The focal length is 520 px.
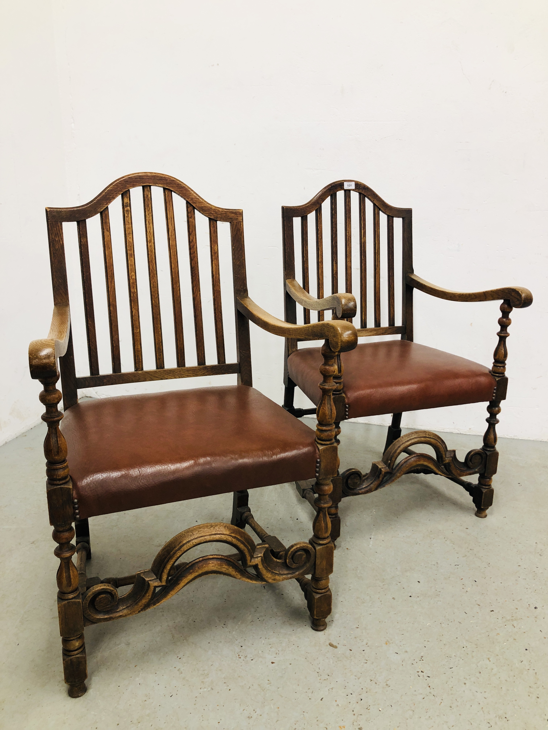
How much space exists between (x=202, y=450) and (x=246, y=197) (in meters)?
1.80

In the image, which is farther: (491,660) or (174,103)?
(174,103)

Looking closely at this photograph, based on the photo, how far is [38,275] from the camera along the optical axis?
2652 millimetres

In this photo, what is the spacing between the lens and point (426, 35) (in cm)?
227

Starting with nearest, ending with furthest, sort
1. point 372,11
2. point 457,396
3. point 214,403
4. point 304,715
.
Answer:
point 304,715
point 214,403
point 457,396
point 372,11

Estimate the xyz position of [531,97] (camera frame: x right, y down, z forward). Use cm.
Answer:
(111, -115, 224)

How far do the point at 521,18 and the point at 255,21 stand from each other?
1.14 meters

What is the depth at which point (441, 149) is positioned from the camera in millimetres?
2357

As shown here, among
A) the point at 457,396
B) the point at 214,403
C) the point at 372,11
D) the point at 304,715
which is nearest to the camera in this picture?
the point at 304,715

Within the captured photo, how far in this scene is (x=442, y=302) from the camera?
2.48 meters

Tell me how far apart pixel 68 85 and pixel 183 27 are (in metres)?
0.68

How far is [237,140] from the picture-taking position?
251cm

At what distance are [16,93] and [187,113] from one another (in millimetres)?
787

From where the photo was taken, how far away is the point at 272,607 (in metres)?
1.33

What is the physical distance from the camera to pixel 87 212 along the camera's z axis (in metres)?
1.37

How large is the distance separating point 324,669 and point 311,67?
238 centimetres

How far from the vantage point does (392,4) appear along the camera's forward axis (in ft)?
7.45

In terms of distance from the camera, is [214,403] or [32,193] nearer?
[214,403]

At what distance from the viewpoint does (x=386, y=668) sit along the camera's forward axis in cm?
113

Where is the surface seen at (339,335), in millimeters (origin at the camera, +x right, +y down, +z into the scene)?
(132, -60, 1042)

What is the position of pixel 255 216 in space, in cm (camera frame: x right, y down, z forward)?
(-9, -73, 256)

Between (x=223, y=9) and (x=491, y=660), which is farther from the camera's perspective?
(x=223, y=9)

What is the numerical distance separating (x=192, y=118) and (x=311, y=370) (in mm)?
1618
